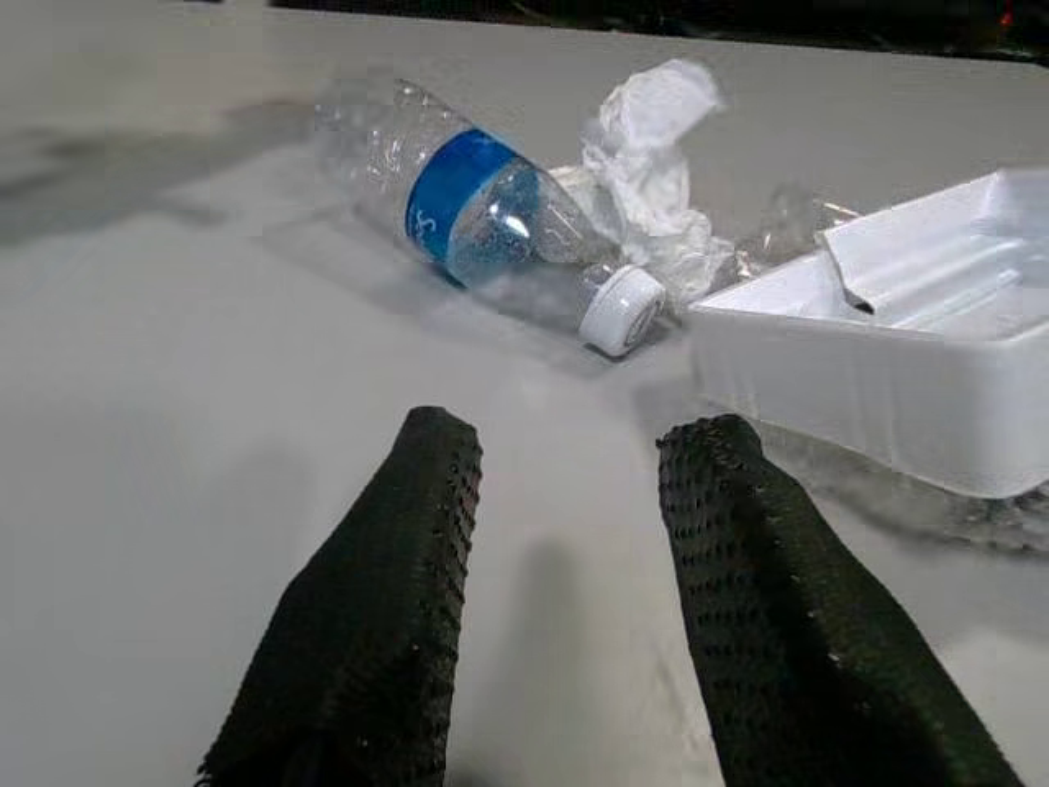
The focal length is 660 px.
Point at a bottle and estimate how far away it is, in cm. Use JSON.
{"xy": [417, 168], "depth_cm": 23.3}
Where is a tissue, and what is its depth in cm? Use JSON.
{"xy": [628, 184], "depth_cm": 22.4}
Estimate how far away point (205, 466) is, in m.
0.172
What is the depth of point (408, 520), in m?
0.070
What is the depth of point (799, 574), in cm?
6.4
